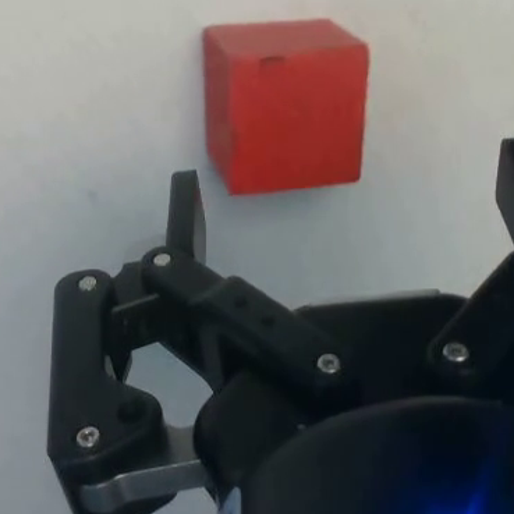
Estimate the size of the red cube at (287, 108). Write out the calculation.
True size ≈ 6.3 cm
Edges: (284, 22), (291, 188)
Size in the image = √((291 − 284)² + (188 − 22)²) = 166 px
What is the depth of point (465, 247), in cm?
39.7
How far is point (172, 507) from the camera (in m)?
0.429
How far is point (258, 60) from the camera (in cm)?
28.3
